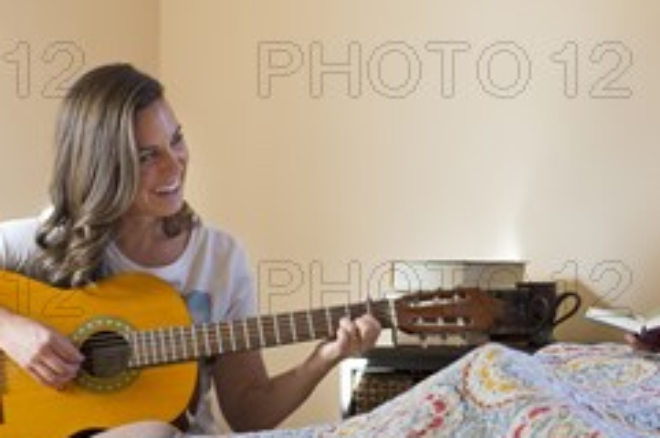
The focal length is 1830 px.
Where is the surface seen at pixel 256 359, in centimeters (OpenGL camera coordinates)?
(-12, -24, -318)

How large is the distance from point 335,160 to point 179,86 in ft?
1.70

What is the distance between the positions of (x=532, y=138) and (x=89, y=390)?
1.45m

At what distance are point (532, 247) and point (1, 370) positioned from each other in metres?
1.45

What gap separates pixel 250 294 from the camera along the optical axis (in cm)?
314

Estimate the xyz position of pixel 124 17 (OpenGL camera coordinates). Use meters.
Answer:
(-0.51, 0.51, -4.67)

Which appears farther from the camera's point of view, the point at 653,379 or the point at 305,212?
the point at 305,212

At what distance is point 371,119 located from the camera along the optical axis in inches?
172

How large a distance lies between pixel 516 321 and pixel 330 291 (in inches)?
34.7

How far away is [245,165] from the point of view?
4.61 m

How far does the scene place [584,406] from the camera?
1775 mm

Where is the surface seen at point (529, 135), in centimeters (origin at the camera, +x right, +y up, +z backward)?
(45, 19, -410)

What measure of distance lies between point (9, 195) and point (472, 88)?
3.67 feet

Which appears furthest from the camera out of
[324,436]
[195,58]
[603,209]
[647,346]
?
[195,58]

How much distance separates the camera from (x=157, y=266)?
3.09 metres

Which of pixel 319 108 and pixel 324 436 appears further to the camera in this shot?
pixel 319 108

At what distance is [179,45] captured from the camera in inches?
186

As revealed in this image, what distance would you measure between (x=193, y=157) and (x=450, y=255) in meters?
0.82

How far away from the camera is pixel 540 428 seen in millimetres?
1717

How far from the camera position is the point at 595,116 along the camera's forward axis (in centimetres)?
400

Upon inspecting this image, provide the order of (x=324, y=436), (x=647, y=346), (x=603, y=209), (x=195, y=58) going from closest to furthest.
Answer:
(x=324, y=436) → (x=647, y=346) → (x=603, y=209) → (x=195, y=58)

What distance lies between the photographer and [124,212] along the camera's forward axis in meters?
3.05

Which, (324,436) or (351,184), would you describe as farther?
(351,184)
